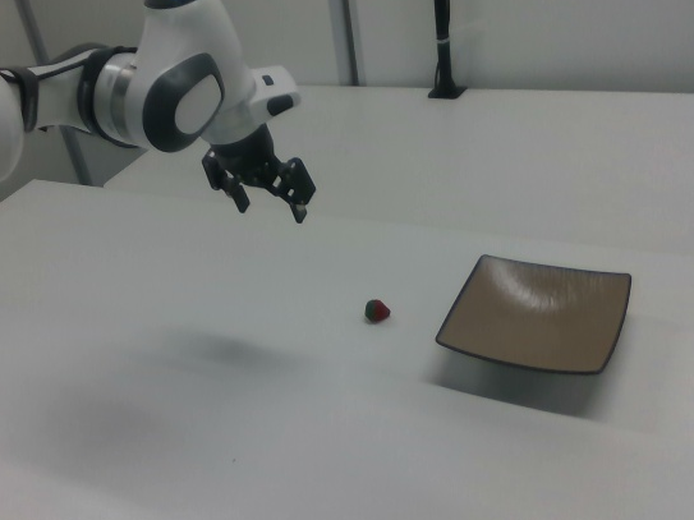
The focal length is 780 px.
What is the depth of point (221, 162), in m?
0.958
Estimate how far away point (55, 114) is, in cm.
81.9
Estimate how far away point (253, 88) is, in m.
0.893
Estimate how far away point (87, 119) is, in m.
0.835
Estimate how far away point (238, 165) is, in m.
0.947
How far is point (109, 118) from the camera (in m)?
0.810
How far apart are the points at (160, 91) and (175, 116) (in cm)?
2.9
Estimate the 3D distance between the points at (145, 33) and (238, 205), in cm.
32.1
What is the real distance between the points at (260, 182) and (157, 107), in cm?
23.4
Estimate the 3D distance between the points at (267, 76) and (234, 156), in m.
0.103
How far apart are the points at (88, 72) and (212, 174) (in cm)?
25.4
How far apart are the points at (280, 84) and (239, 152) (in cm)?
9.4
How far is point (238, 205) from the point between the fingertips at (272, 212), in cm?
4.9
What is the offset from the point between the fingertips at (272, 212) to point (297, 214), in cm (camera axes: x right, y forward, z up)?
3.3, -4.2, -0.4
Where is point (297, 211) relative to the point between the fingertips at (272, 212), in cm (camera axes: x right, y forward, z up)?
3.3, -4.3, -0.1
